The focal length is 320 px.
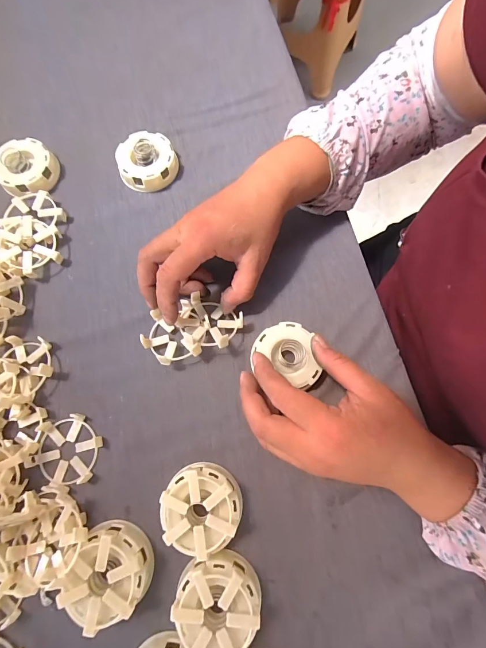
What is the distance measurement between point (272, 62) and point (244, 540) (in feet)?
1.739

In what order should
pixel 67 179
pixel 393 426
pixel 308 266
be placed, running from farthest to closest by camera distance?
1. pixel 67 179
2. pixel 308 266
3. pixel 393 426

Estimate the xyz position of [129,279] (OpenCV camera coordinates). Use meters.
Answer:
(-0.118, -0.046, 0.334)

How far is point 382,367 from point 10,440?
13.76 inches

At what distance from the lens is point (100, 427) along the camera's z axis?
29.7cm

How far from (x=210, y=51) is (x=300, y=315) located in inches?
14.45

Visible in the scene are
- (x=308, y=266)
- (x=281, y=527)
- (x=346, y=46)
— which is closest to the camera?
(x=281, y=527)

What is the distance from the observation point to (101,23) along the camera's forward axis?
413 millimetres

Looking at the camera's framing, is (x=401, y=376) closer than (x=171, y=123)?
Yes

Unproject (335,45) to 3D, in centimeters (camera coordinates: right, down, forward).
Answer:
(33.5, -100.4, 117.1)

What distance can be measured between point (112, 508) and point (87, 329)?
166mm

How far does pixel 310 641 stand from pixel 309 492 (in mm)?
105

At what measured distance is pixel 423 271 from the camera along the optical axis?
267 mm

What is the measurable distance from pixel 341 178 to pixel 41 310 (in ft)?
1.060

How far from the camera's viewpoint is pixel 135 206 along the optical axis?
1.187 ft

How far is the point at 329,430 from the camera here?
22.6 cm

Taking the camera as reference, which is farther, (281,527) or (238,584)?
(281,527)

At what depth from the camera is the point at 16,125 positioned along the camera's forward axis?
0.396m

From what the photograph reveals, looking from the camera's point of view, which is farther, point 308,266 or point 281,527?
point 308,266

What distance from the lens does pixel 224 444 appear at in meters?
0.292

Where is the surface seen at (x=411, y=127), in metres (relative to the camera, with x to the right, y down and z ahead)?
(0.162, -0.189, 0.314)

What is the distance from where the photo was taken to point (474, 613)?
0.844 ft

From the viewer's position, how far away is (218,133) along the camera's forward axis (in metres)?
0.387
